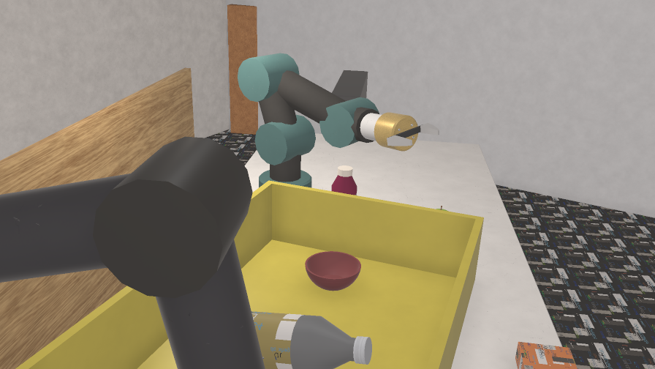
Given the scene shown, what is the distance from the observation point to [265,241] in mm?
1105

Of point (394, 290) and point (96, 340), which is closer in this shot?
point (96, 340)

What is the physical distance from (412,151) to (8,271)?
146.2 cm

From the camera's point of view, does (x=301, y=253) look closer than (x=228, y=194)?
No

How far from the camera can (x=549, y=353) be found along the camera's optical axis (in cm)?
78.8

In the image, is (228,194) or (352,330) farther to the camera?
(352,330)

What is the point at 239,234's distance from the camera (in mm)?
994

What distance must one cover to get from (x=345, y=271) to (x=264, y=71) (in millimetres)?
490

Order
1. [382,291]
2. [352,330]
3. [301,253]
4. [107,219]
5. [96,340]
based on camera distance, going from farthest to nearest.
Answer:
[301,253] → [382,291] → [352,330] → [96,340] → [107,219]

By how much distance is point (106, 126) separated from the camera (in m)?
1.30

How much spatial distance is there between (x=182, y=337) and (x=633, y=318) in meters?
2.33

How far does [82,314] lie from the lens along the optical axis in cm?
125.3

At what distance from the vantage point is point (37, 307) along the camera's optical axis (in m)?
1.09

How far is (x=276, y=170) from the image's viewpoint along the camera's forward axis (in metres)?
1.33

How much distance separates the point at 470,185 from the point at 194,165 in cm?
124.0

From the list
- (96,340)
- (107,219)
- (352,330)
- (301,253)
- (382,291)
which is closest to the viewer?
(107,219)

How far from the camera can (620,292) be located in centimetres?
239.3

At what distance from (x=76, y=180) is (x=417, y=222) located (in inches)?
27.41

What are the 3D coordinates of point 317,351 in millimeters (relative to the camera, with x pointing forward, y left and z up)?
(650, 11, -187)

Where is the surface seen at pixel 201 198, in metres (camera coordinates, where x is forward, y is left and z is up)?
(0.260, 0.056, -0.006)

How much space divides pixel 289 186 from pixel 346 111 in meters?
0.25

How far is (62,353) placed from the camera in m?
0.63

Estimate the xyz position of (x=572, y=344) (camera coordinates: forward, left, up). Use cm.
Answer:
(205.5, -86.6, -56.4)
